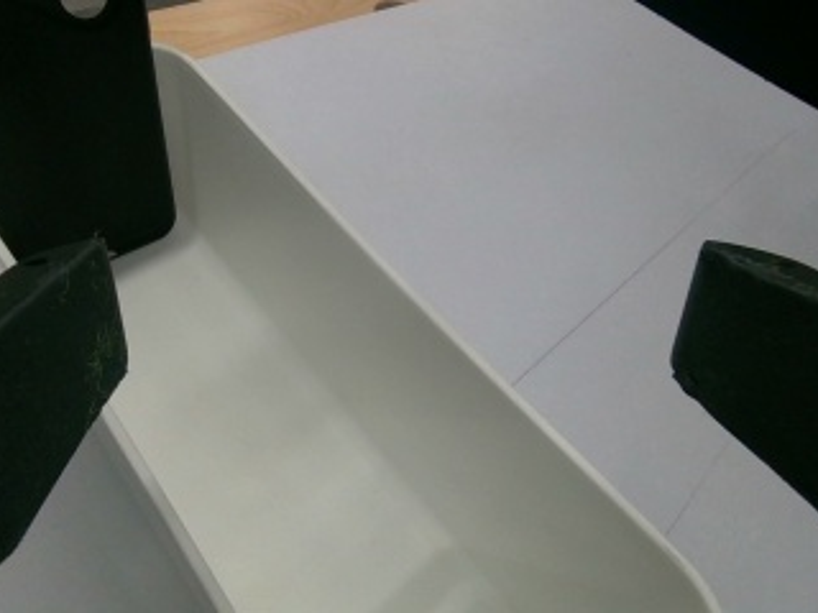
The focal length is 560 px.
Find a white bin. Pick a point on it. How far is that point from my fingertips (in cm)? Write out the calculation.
Where the fingertips would meet: at (387, 282), depth ≈ 10.8 cm
White bin: at (364, 486), depth ≈ 22.8 cm
Ahead = object depth − fingertip depth = 22.8 − 10.8 = 12.0 cm
Right of the fingertips ≈ -0.4 cm
Down from the fingertips ≈ 7.9 cm
Distance = √(ahead² + right² + down²) = √(12.0² + (-0.4)² + 7.9²) = 14.4 cm
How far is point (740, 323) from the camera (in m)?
0.077
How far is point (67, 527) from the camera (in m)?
0.200
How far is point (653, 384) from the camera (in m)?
0.293
